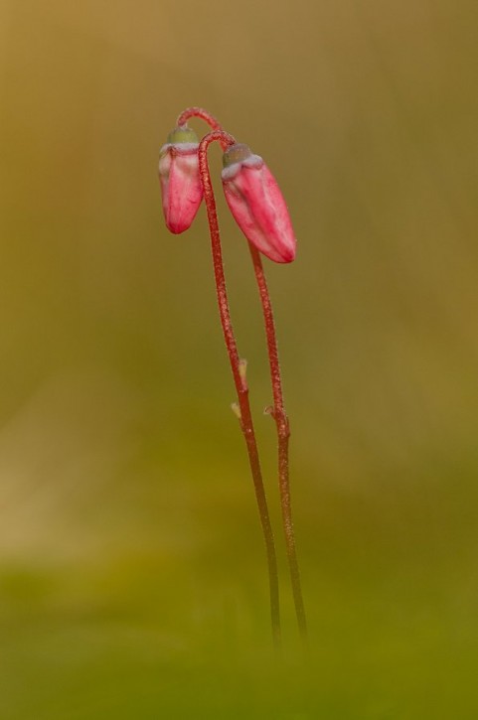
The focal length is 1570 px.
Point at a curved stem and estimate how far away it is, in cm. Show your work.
Location: (239, 379)
Edges: (204, 141), (279, 646)
Size in pixels = √((279 - 204)² + (646 - 141)²) = 511 px
Actual size ≈ 3.3 cm
Depth = focal length · actual size / size in pixels = 1570 · 3.3 / 511 = 10.1 cm
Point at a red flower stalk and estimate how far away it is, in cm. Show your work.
Location: (275, 246)
Edges: (204, 111), (303, 636)
Size in pixels = √((303 - 204)² + (636 - 111)²) = 534 px
Actual size ≈ 3.3 cm
Depth = focal length · actual size / size in pixels = 1570 · 3.3 / 534 = 9.7 cm
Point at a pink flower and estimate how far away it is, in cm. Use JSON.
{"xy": [257, 204], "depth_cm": 9.7}
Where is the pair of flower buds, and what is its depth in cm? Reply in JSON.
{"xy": [238, 190], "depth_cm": 9.7}
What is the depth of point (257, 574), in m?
0.130
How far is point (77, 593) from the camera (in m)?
0.127
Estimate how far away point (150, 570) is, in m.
0.132
